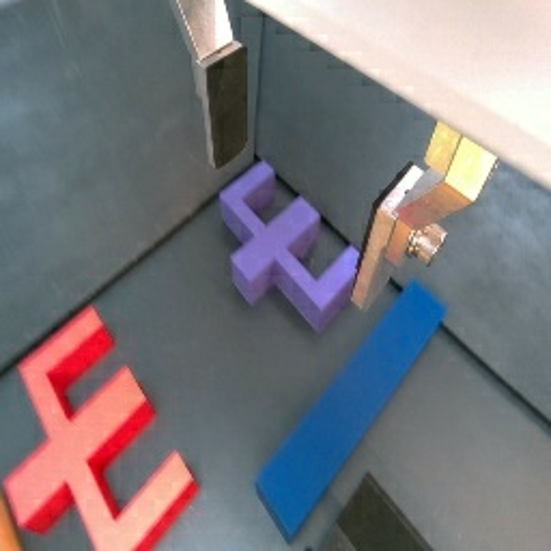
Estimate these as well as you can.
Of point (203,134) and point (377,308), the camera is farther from point (203,134).
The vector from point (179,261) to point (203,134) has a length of 12.0 centimetres.
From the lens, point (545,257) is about 28.8 centimetres away.
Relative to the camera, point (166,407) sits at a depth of 29.8 centimetres.
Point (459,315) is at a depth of 31.9 centimetres.
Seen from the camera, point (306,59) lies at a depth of 39.8 centimetres.
